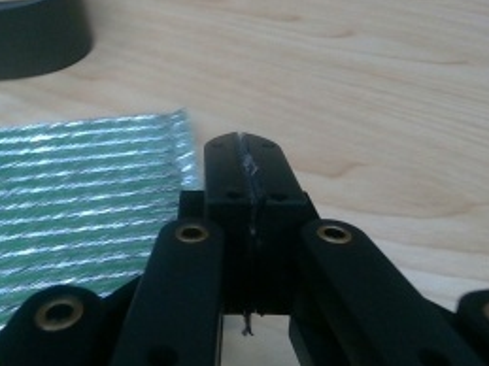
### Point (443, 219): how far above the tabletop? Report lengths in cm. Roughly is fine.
0

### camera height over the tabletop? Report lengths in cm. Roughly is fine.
15

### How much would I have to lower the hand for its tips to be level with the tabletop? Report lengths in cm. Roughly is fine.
6

